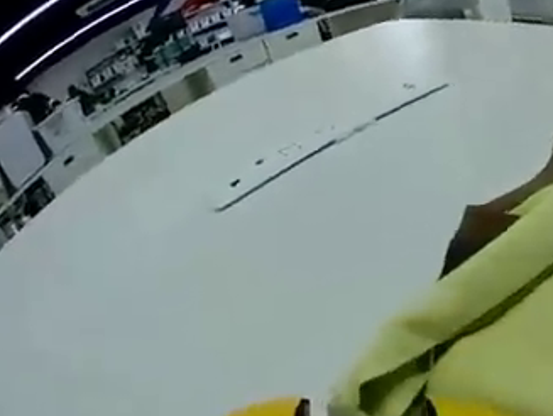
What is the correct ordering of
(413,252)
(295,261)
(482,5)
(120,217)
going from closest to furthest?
1. (413,252)
2. (295,261)
3. (120,217)
4. (482,5)

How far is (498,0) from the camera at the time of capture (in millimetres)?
3088

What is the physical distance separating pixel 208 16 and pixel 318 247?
20.152ft

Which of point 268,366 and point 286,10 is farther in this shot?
point 286,10

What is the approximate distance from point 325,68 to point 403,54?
141 millimetres

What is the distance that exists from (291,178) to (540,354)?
238 millimetres

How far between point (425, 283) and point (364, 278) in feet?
0.110

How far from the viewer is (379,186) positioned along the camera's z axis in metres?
0.245

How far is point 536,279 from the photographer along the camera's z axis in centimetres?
12.3

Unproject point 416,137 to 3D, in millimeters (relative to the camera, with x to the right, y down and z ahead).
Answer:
(116, -62, 284)

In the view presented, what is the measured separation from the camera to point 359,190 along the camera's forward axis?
0.252 meters

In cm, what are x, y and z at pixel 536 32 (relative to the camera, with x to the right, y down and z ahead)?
(45.2, -35.3, 47.8)

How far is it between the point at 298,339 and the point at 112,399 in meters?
0.131

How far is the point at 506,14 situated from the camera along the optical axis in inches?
125.50

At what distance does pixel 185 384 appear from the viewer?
173 millimetres

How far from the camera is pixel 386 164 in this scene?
0.872ft

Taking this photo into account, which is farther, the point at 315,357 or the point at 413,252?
the point at 413,252

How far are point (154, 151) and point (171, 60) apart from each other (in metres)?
5.254

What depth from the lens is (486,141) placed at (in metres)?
0.243

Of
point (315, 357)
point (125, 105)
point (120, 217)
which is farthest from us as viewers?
point (125, 105)

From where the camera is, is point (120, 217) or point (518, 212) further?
point (120, 217)

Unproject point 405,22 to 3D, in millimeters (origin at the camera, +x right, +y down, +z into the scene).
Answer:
(318, -522, 846)

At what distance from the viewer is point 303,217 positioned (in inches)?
9.90
